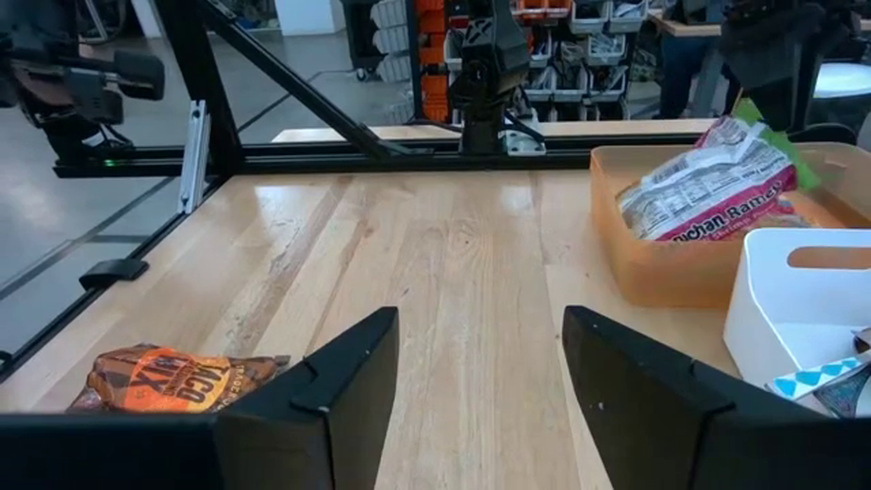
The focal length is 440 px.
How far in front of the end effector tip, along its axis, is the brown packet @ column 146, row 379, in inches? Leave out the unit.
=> 5.7
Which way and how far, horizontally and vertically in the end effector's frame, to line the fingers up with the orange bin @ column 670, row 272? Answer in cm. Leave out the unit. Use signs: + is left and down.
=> (-16.5, 8.0)
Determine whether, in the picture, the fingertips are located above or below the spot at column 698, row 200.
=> below
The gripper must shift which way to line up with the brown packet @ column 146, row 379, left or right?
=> left
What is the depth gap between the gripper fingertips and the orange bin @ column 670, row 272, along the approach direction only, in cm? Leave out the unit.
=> 20.9
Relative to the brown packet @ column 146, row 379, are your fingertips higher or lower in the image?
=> higher
